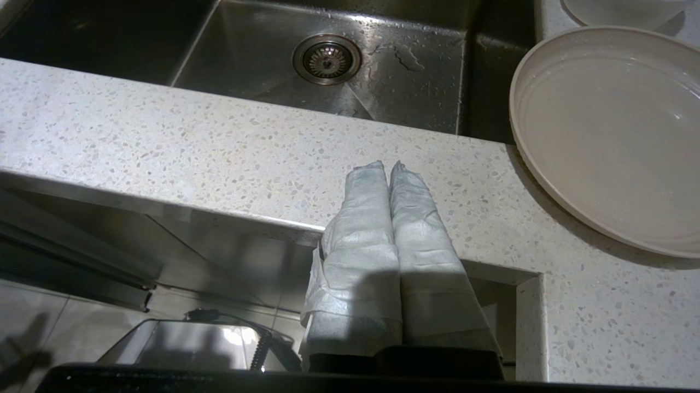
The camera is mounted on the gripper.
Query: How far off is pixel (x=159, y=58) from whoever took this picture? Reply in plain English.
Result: It's roughly 54.3 cm from the lens.
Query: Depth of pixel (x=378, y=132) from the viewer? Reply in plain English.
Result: The depth is 27.9 cm.
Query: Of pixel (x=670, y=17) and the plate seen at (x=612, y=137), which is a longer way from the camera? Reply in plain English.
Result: Pixel (x=670, y=17), I'd say.
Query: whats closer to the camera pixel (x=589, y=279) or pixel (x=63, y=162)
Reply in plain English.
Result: Looks like pixel (x=589, y=279).
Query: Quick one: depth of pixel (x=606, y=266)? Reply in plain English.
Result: Looks like 23.0 cm.
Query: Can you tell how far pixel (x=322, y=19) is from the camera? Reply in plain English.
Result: About 65.6 cm.
